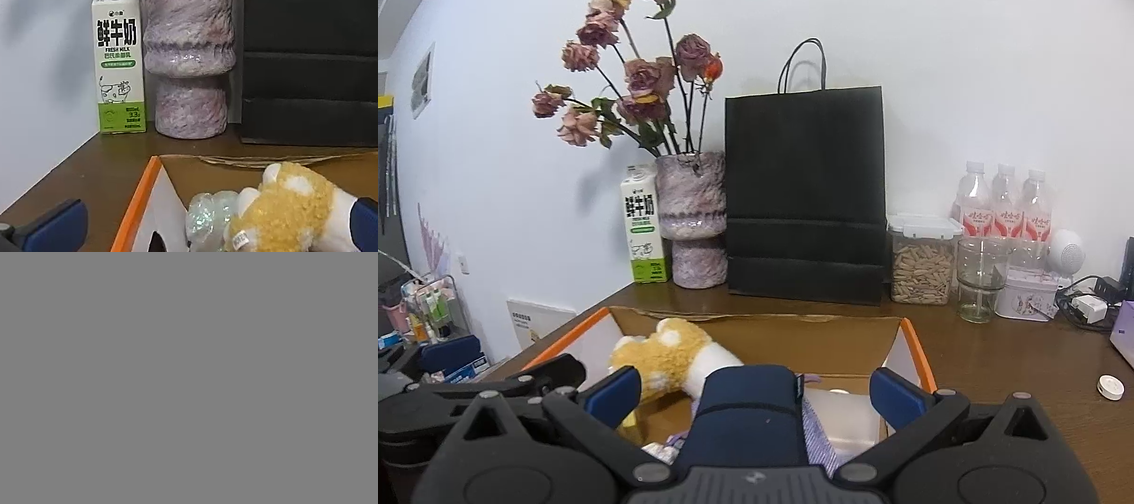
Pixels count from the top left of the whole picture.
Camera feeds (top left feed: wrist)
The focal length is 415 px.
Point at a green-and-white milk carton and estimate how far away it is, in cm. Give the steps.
Position in the image: (120, 54)
Endpoints: (94, 57), (141, 55)
Size in pixels = √((141 - 94)² + (57 - 55)²) = 47 px
Actual size ≈ 7.2 cm
Distance from the camera = focal length × actual size / size in pixels = 415 × 7.2 / 47 = 63.6 cm
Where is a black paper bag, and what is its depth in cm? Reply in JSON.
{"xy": [333, 29], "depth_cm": 54.0}
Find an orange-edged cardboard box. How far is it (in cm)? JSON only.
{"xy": [135, 221], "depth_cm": 24.5}
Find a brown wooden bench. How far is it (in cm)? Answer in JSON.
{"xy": [89, 172], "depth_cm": 48.8}
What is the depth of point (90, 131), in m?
0.753
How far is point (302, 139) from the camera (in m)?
0.571
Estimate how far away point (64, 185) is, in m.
0.452
